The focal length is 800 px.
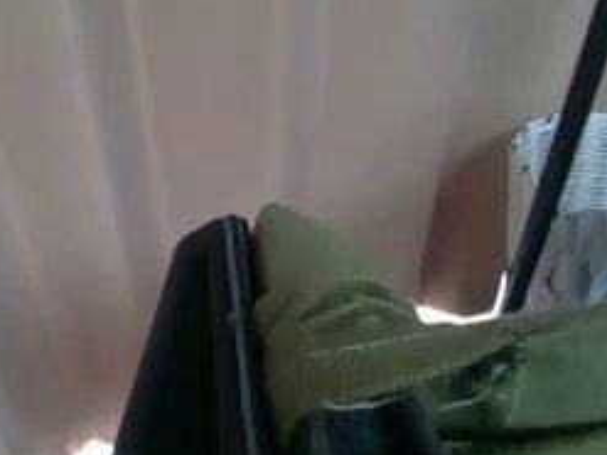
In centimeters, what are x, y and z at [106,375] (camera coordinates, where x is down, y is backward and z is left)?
(16.6, -87.3, 22.3)

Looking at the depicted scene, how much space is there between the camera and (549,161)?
2.472 ft

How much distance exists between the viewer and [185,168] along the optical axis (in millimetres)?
750

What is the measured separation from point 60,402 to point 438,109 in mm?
524

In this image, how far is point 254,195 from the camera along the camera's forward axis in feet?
2.676

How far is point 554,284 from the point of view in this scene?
0.802 m

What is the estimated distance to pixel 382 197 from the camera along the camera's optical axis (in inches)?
36.49

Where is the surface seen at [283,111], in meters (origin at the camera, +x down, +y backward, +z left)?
(-0.109, -0.762, 0.022)

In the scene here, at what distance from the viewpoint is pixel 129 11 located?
610 millimetres

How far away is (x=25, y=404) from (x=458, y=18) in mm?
598

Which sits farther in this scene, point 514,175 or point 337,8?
point 514,175

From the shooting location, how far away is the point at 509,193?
0.951 m

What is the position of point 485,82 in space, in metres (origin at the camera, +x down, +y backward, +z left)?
(-0.152, -0.882, -0.186)

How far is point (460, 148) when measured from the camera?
0.941 meters

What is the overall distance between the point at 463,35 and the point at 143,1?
0.345 meters

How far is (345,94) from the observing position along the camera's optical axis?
0.796m

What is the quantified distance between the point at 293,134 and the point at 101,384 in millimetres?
358

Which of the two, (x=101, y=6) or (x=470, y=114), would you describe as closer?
(x=101, y=6)

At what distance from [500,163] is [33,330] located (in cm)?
57.9

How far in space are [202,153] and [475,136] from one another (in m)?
0.342
